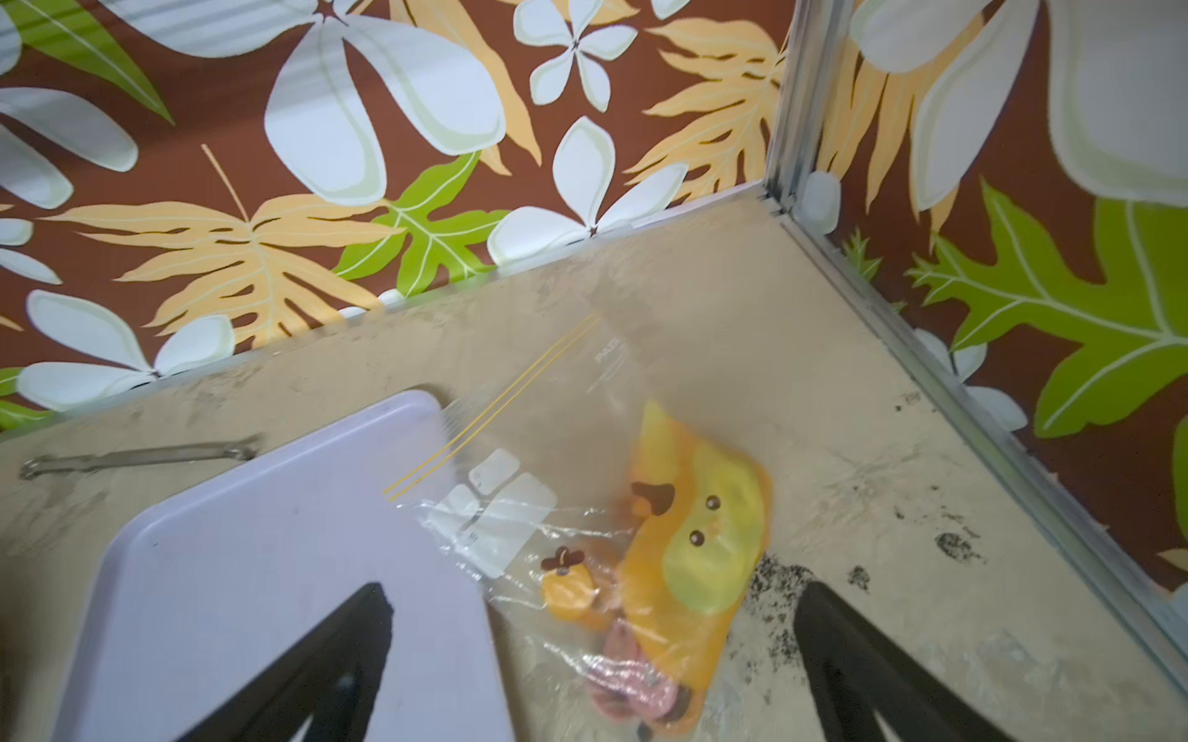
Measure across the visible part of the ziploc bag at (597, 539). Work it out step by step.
True span ≈ 14.0 cm
Edges: (513, 626), (699, 436)
Span in pixels = √((699 − 513)² + (626 − 436)²) = 266 px
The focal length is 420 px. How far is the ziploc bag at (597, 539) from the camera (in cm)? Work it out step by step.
Depth = focal length × true span ÷ span in pixels = 420 × 14.0 ÷ 266 = 22.1 cm
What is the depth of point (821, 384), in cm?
31.2
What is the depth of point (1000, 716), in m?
0.20
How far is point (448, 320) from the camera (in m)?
0.41
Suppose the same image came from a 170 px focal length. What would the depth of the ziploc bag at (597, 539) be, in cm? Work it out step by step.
Depth = focal length × true span ÷ span in pixels = 170 × 14.0 ÷ 266 = 8.9 cm
